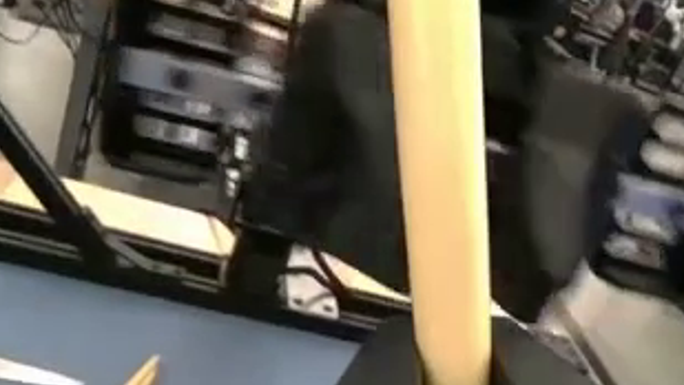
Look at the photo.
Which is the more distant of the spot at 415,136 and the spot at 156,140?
spot at 156,140
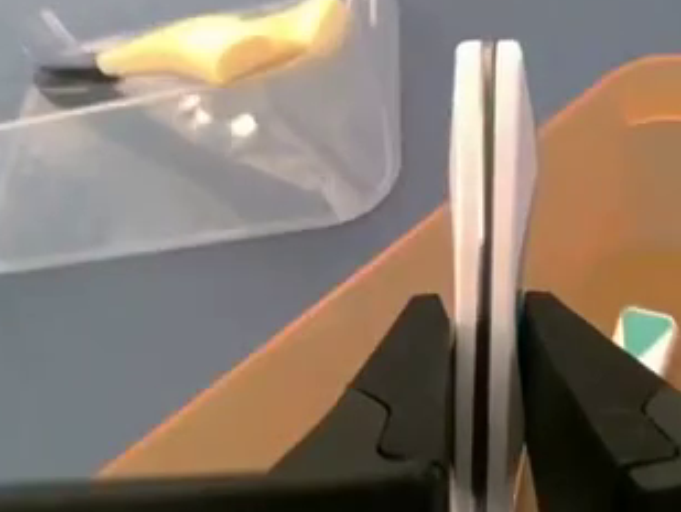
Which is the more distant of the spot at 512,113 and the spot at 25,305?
spot at 25,305
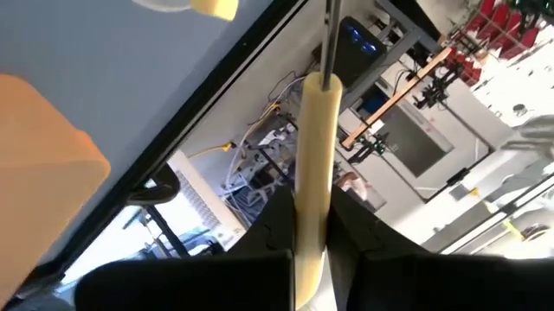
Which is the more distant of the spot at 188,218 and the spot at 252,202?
spot at 252,202
